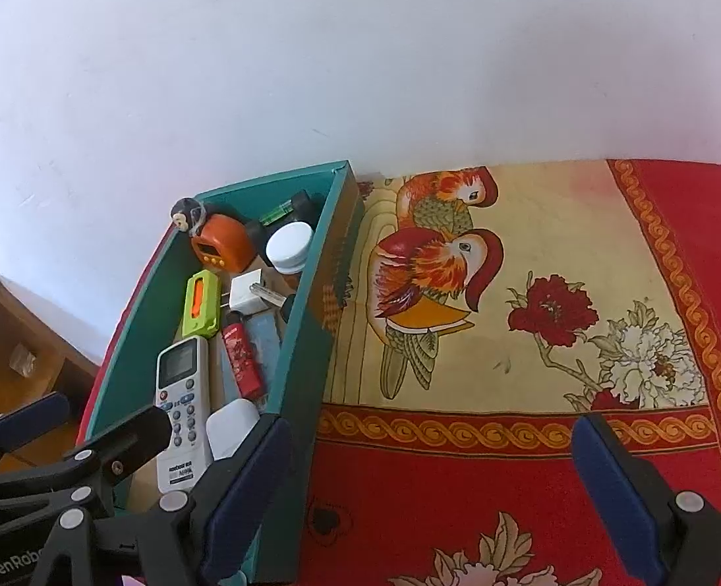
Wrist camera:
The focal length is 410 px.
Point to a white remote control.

column 182, row 399

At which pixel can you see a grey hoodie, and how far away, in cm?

No grey hoodie in view.

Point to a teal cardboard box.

column 306, row 353

